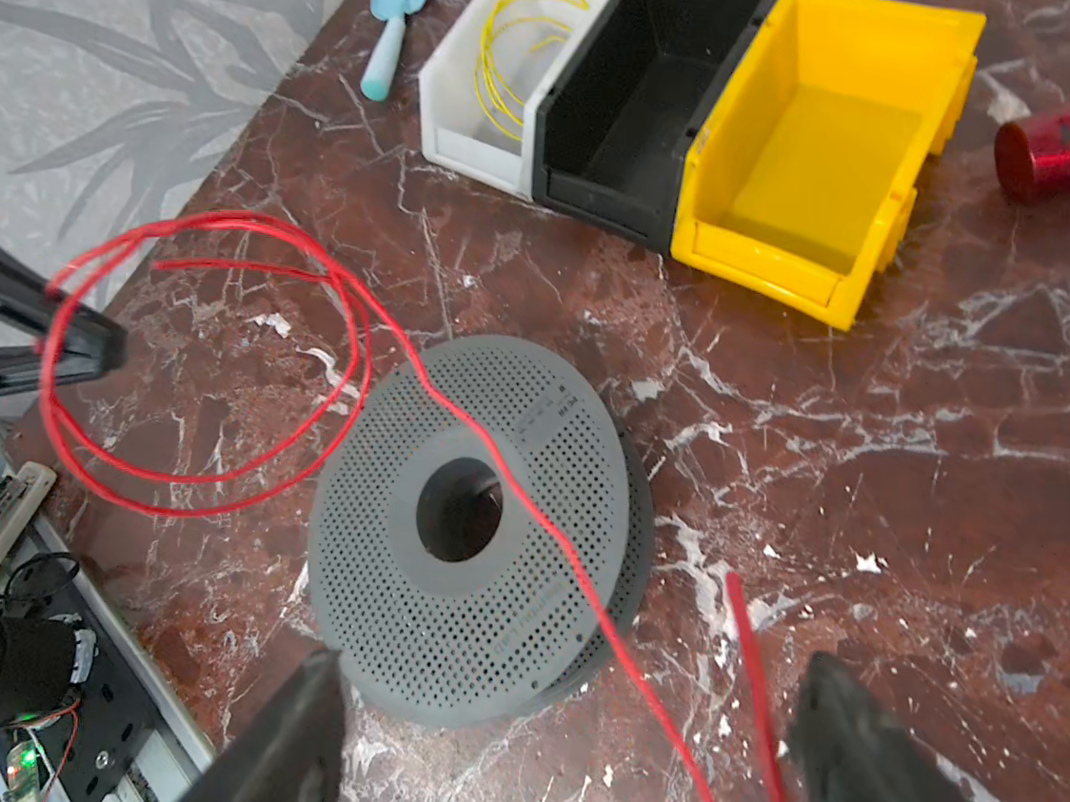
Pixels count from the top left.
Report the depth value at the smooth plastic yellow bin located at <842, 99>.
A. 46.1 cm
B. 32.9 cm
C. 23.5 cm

A.

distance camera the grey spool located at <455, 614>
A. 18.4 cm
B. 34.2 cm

B.

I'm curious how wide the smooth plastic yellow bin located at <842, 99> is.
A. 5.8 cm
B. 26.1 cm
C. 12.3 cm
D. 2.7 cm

C.

